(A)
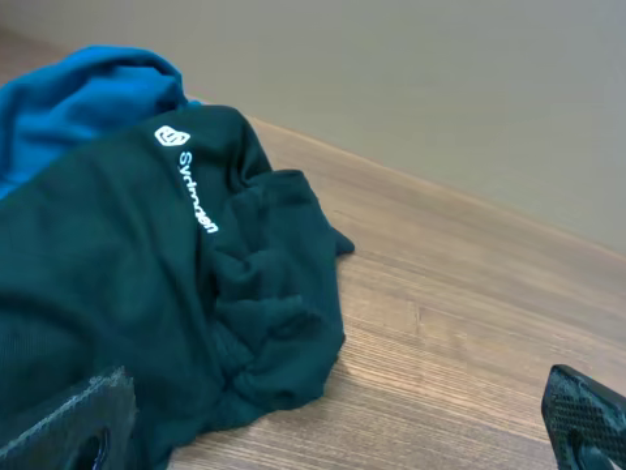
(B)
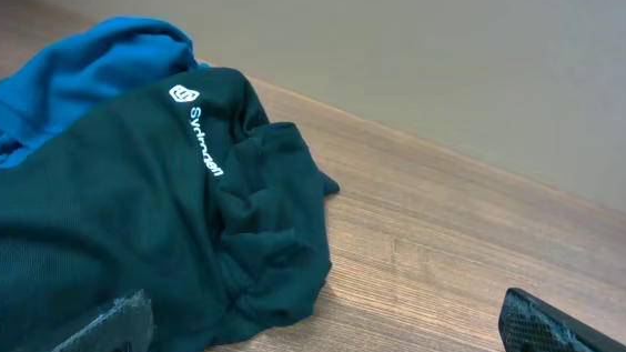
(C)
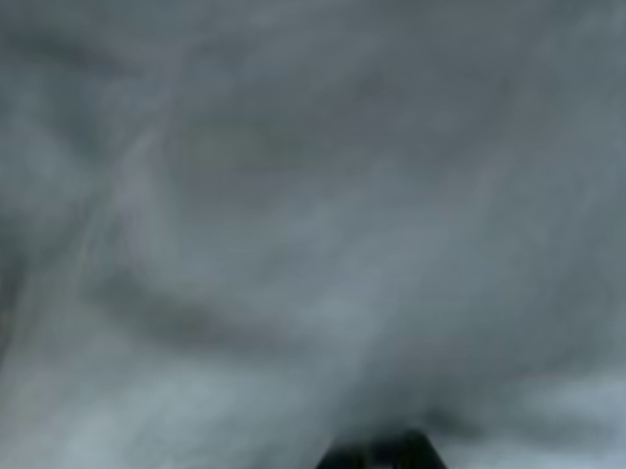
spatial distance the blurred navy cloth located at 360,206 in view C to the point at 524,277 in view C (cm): 4
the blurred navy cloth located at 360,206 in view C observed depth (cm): 11
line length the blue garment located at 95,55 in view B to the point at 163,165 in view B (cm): 14
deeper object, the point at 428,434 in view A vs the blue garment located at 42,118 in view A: blue garment located at 42,118 in view A
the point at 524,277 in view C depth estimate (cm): 10
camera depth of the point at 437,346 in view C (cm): 11
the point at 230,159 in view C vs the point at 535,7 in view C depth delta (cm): 3
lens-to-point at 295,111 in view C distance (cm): 10
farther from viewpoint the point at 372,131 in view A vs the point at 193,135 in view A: point at 372,131 in view A
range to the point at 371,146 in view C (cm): 10
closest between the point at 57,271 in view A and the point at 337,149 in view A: point at 57,271 in view A
